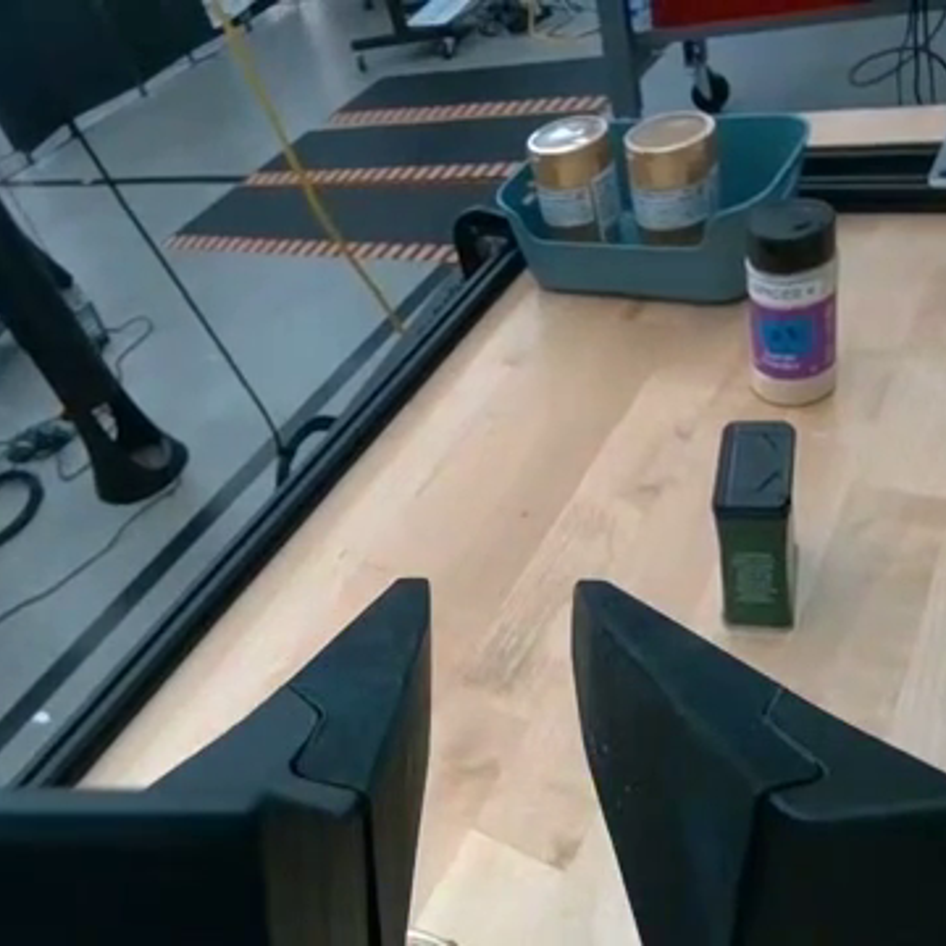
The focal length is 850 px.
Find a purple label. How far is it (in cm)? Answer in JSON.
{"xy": [794, 337], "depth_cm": 46.8}
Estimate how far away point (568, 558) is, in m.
0.464
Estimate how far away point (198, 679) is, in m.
0.474
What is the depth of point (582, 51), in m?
3.510
